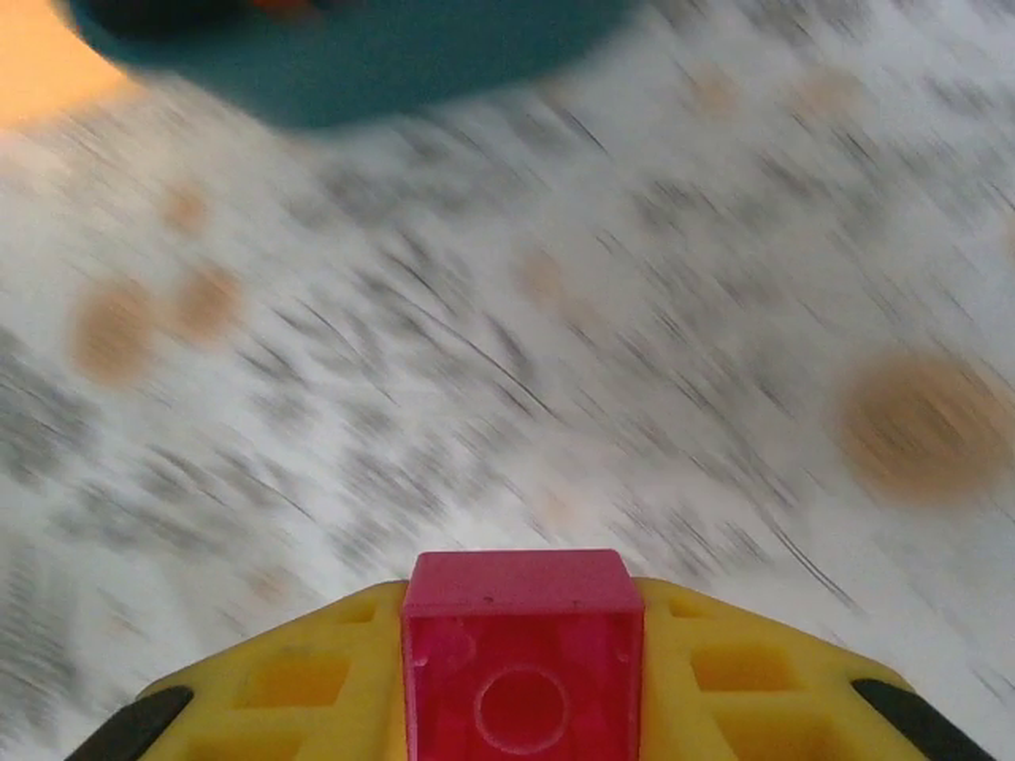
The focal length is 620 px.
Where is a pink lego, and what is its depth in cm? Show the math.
Pixel: (520, 658)
Edge pixels: (403, 655), (641, 655)
Apparent span = 641 - 403 = 238 px
Actual span ~ 2.8 cm
Distance from the camera = focal length * actual span / apparent span = 620 * 2.8 / 238 = 7.3 cm
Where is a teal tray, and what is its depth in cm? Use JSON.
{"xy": [349, 56], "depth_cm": 14.8}
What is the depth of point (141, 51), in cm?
14.5
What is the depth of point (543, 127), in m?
0.185
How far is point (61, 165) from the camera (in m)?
0.239
